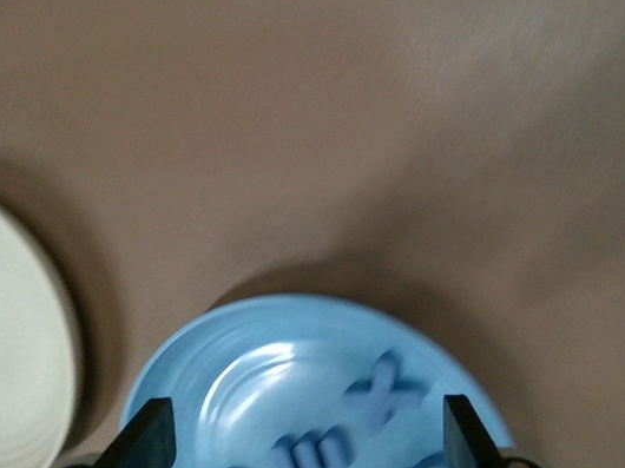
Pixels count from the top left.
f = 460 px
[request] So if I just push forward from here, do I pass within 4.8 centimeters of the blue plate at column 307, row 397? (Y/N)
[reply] Y
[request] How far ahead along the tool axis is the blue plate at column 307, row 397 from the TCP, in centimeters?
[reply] 5.9 centimeters
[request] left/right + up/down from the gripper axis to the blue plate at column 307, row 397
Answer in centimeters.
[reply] 0.5 centimeters left, 2.8 centimeters down
